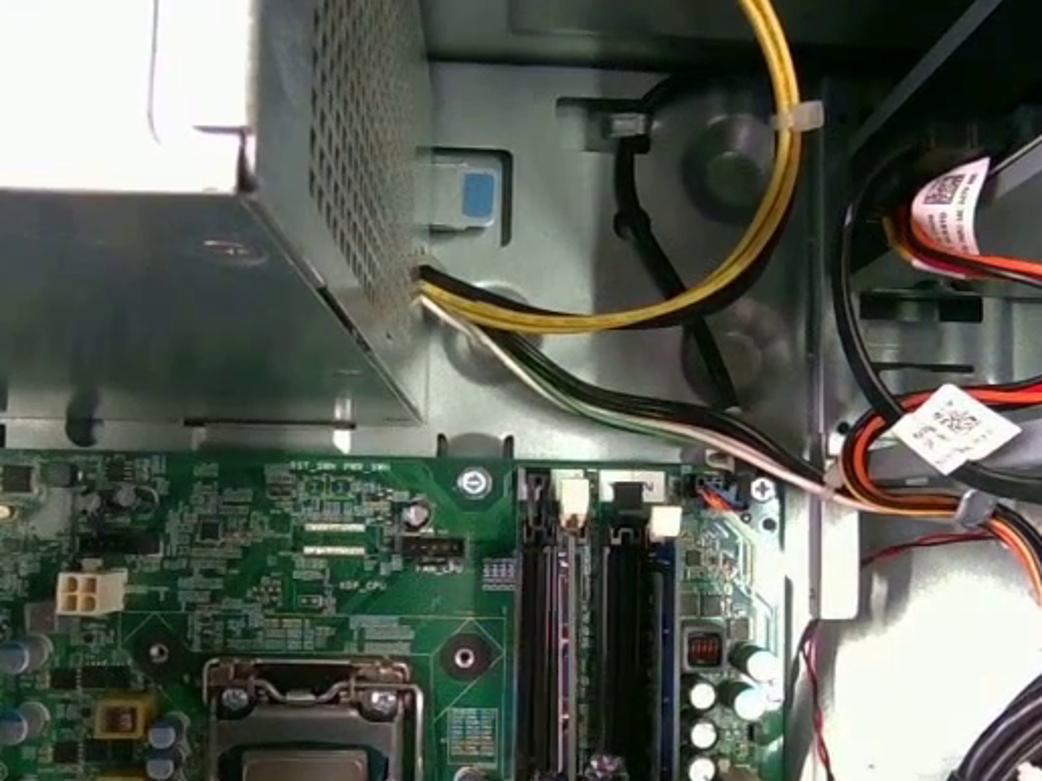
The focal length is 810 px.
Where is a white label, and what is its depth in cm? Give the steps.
Location: (956, 431)
Endpoints: (924, 405), (985, 454)
Apparent size = sqrt((985 - 924)^2 + (454 - 405)^2) = 78 px
Real size ≈ 1.3 cm
Depth = focal length * real size / apparent size = 810 * 1.3 / 78 = 13.5 cm
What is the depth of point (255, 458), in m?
0.200
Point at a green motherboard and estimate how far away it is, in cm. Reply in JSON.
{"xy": [191, 684], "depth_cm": 19.6}
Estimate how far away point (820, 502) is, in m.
0.210
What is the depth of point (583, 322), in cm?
17.2
